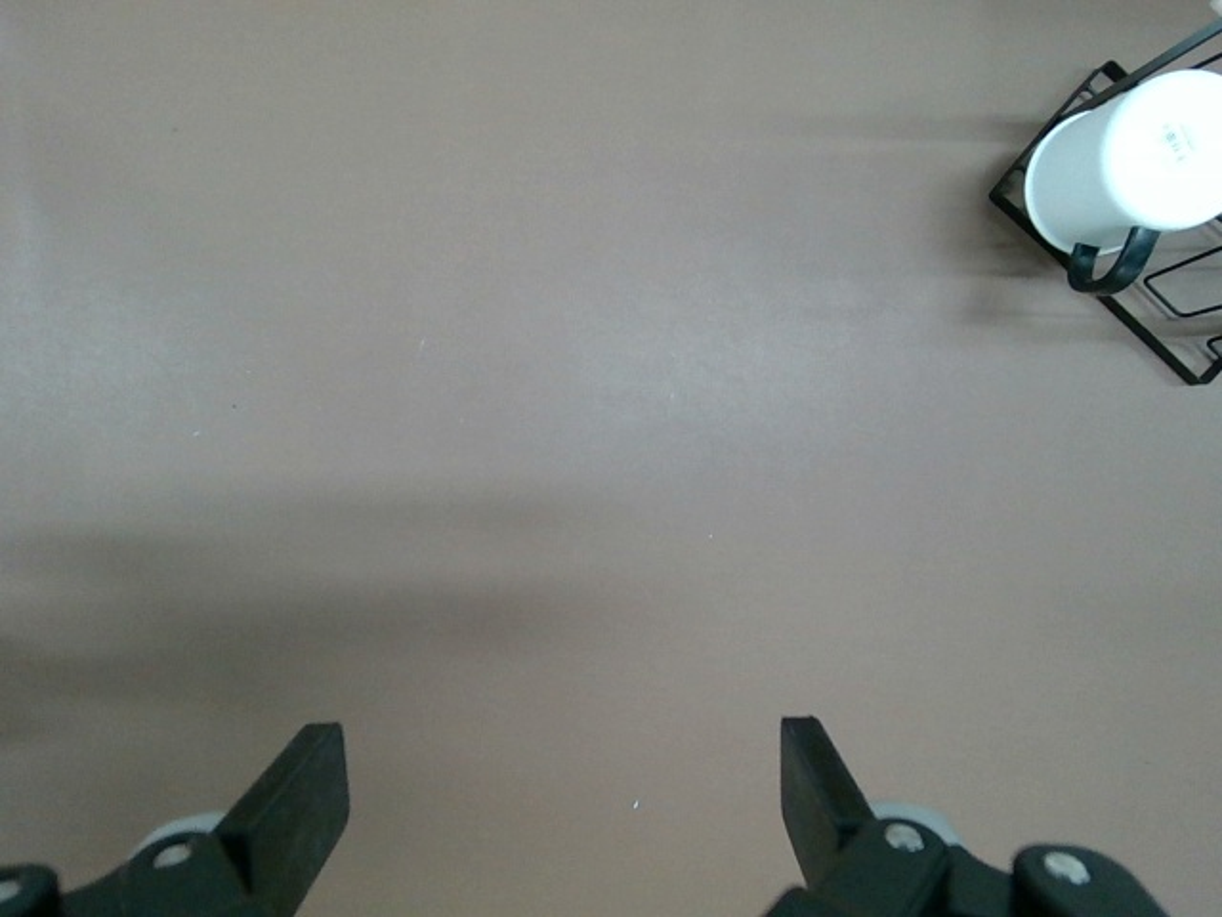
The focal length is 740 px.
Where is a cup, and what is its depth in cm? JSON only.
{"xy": [1127, 170], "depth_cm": 41.1}
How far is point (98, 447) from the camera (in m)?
0.56
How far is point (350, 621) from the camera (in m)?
0.57
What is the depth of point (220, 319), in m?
0.56
